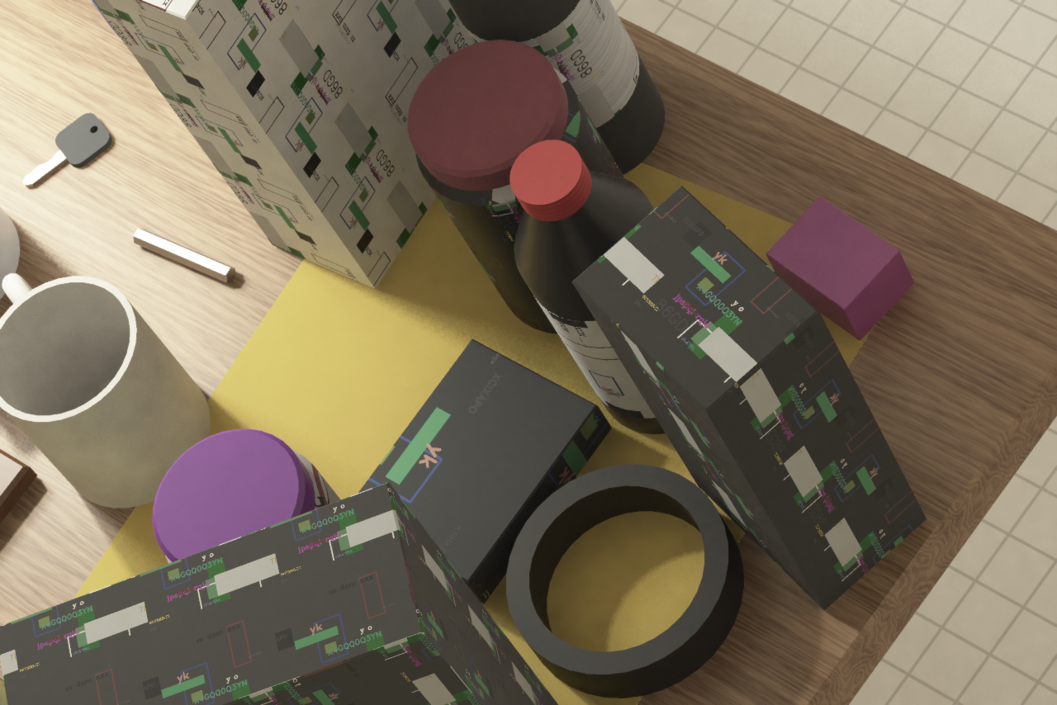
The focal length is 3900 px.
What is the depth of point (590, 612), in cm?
163.1
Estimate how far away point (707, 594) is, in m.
1.590
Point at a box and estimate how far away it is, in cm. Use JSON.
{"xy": [752, 395], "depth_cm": 146.4}
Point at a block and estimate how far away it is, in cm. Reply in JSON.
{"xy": [841, 267], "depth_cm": 164.1}
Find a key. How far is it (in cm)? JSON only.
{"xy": [74, 147], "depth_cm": 183.8}
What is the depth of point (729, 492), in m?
1.570
